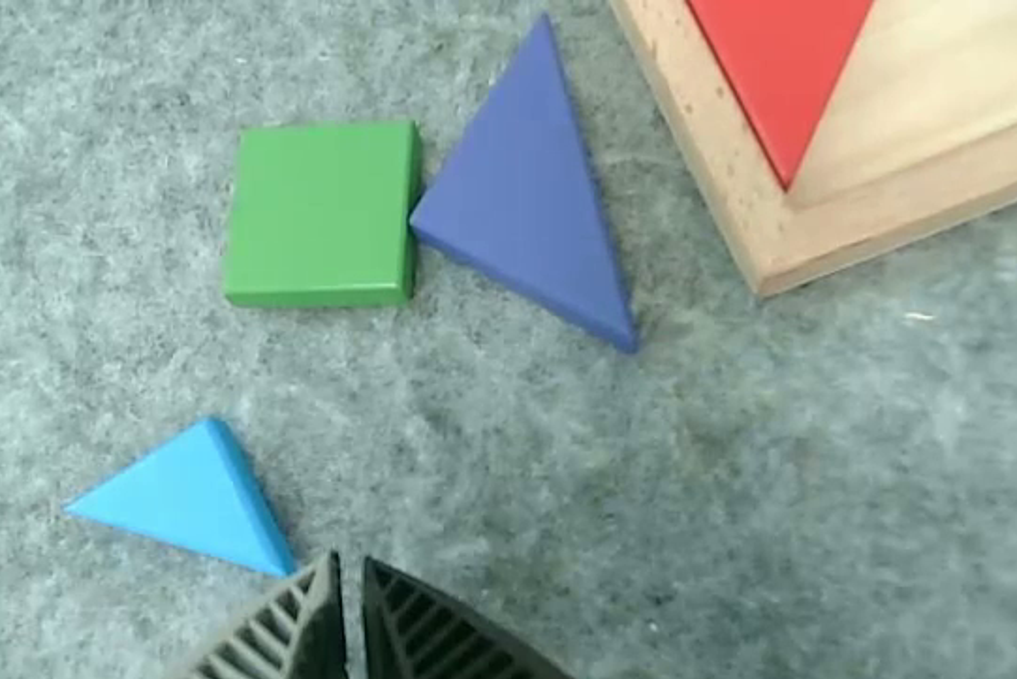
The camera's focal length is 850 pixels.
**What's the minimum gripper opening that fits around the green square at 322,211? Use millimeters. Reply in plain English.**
Measured across, the green square at 322,211 comes to 38 mm.

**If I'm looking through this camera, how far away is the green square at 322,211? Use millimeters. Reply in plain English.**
The green square at 322,211 appears at a camera distance of 174 mm.

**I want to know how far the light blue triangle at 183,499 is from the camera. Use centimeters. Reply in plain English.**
The range from the camera to the light blue triangle at 183,499 is 16.8 cm.

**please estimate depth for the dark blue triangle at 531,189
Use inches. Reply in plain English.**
The depth of the dark blue triangle at 531,189 is 6.5 in.

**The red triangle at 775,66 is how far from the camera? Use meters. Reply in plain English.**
Along the camera's viewing axis, the red triangle at 775,66 is 0.159 m out.

